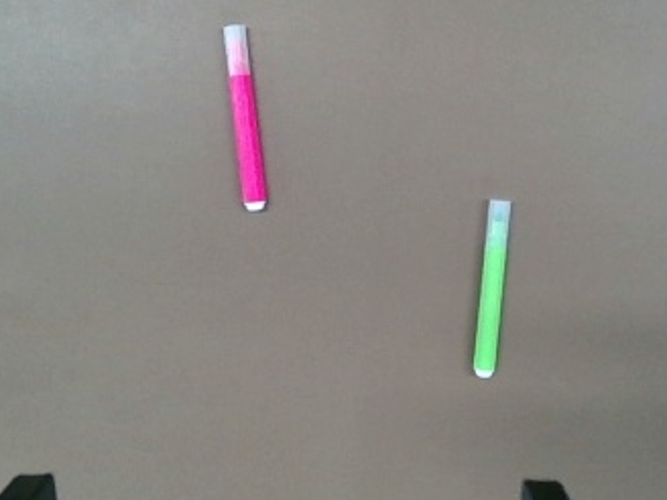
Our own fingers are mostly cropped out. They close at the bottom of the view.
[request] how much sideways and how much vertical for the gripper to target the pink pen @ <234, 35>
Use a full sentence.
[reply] For the TCP to aim directly at the pink pen @ <234, 35>, the required in-plane correction is 2.7 inches left and 5.5 inches up.
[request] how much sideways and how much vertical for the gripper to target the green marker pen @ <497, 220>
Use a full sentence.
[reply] For the TCP to aim directly at the green marker pen @ <497, 220>, the required in-plane correction is 4.8 inches right and 0.3 inches up.
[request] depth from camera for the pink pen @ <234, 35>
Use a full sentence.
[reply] The pink pen @ <234, 35> has a depth from the camera of 22.0 inches.
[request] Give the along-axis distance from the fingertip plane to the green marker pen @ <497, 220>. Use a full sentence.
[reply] The remaining forward travel before the fingers are even with the green marker pen @ <497, 220> is 16.1 inches.
